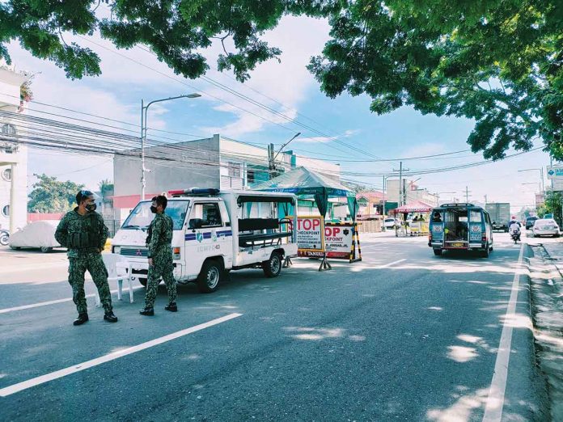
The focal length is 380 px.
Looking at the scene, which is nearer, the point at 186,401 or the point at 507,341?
the point at 186,401

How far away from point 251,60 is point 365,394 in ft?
19.5

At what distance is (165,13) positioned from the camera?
5910mm

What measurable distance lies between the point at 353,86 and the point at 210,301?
18.2 ft

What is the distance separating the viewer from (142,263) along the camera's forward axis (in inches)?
291

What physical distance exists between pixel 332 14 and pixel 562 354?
21.3 feet

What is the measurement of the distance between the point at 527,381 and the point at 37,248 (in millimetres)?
22976

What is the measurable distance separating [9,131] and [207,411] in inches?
1074

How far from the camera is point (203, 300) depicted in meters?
7.43

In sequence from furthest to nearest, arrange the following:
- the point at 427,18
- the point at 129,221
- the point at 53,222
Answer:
the point at 53,222 → the point at 129,221 → the point at 427,18

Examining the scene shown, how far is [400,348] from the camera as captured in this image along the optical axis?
4.79 metres

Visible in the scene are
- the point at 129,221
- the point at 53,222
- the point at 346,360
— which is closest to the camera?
the point at 346,360

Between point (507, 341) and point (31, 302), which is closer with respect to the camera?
point (507, 341)

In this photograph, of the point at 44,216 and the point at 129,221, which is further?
the point at 44,216

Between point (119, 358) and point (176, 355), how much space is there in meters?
0.65

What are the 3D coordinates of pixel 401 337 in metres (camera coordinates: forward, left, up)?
(5.20, -1.65, -1.74)

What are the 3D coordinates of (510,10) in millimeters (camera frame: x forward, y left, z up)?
(6270, -3809, 3339)

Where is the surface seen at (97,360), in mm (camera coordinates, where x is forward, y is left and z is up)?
(4328, 2110, -1711)

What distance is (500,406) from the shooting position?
339 centimetres

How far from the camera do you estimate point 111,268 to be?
7359 mm

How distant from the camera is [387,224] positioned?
56312 mm

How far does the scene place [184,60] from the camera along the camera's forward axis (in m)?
6.64

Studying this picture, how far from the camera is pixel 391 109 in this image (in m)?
10.6
